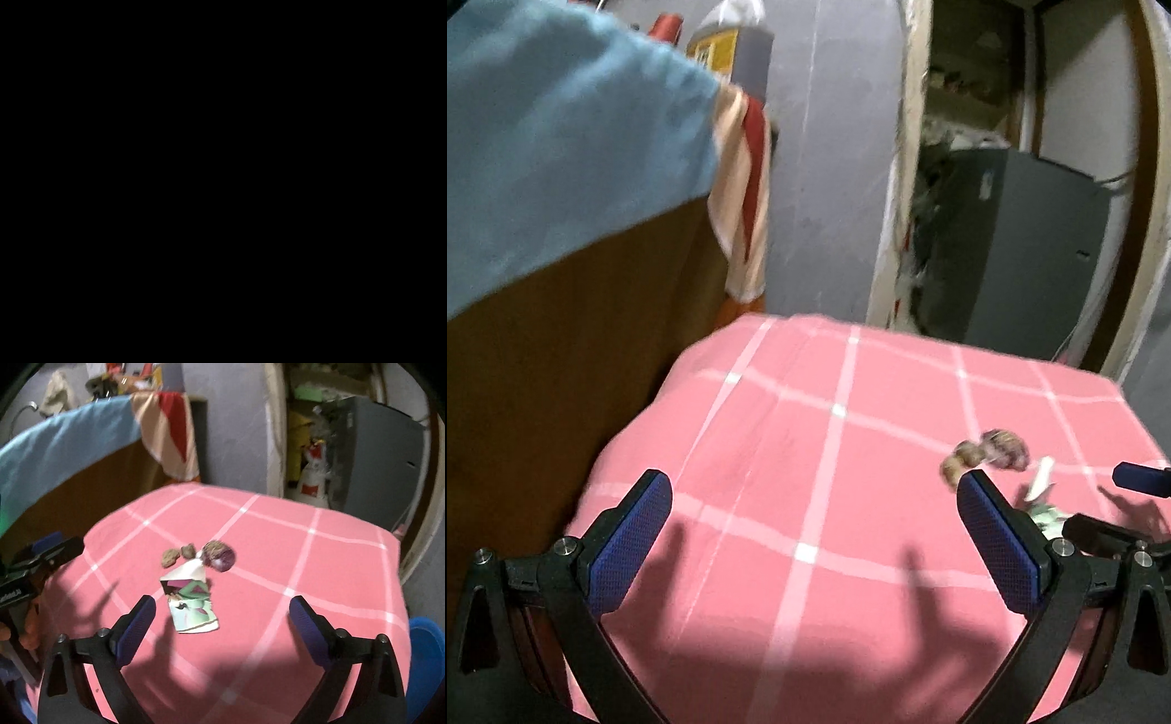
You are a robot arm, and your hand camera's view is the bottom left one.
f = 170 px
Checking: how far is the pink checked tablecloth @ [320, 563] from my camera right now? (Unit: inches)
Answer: Roughly 6.4 inches
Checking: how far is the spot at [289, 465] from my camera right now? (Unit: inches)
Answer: Roughly 49.9 inches
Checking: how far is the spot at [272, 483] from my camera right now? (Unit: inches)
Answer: Roughly 22.2 inches
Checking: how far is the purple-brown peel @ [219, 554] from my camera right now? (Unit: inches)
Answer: Roughly 6.9 inches
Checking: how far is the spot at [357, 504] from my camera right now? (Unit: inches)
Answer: Roughly 27.6 inches
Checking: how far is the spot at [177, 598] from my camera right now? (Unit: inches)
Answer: Roughly 5.7 inches
